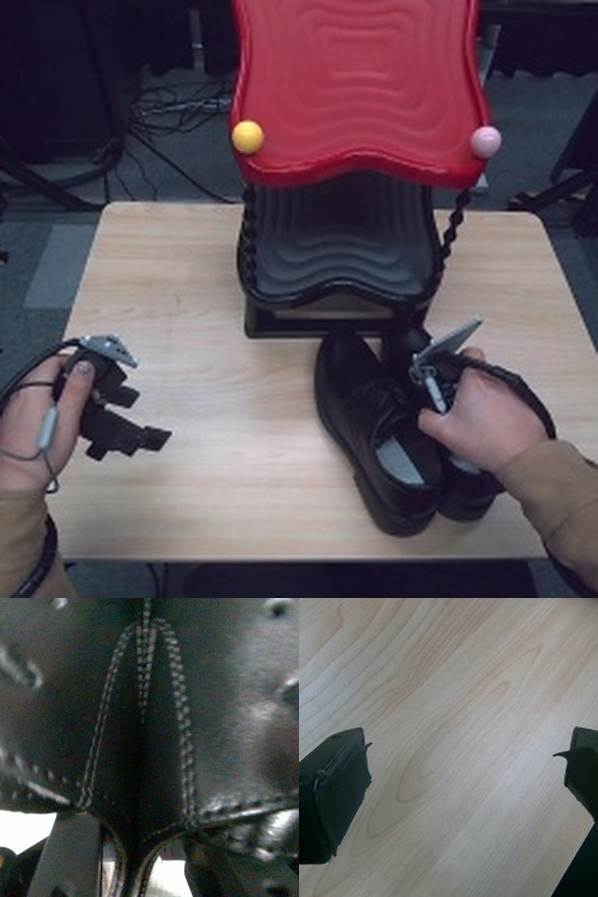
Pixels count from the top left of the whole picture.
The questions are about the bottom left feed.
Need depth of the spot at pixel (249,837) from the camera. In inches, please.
2.5 in or so.
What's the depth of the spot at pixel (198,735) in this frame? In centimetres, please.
That's 6.9 cm.
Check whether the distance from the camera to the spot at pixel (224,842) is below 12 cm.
yes
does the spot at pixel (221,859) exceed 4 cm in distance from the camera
yes
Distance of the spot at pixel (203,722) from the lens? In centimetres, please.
The spot at pixel (203,722) sits about 6.9 cm away.
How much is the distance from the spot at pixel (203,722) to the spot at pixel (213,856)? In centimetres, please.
Looks like 3.1 cm.
